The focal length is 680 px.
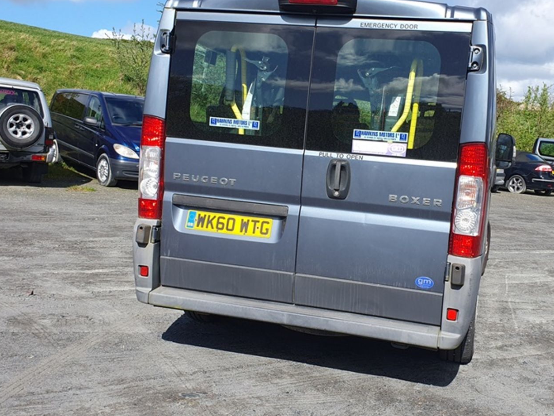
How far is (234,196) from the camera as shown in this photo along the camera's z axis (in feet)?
14.3

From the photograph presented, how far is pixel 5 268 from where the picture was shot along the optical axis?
21.3 feet

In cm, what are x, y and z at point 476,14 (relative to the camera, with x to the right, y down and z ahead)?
(118, -115, 394)

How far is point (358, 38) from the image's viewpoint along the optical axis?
4099mm

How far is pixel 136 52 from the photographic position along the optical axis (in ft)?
76.1

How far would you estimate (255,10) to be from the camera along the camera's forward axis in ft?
14.2

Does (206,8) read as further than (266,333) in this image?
No

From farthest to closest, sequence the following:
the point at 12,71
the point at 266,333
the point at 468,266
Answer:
the point at 12,71
the point at 266,333
the point at 468,266

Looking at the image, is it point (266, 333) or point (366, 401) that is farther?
point (266, 333)

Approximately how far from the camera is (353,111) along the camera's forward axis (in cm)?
411

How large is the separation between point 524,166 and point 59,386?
18826 mm

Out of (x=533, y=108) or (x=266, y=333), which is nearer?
(x=266, y=333)

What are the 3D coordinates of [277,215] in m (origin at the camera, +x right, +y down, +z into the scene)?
(0.01, 0.04, 4.26)

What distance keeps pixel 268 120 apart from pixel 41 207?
7.20 m

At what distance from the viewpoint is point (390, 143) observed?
4.03m

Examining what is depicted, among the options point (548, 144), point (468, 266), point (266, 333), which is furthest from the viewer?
point (548, 144)

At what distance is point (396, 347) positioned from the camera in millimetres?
4991

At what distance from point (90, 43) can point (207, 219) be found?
37574 mm

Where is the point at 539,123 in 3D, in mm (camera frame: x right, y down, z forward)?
(11599, -3759, 29247)

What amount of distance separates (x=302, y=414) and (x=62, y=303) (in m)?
2.62

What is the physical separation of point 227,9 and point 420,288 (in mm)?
2148

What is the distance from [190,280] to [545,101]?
2831cm

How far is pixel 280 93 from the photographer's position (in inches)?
168
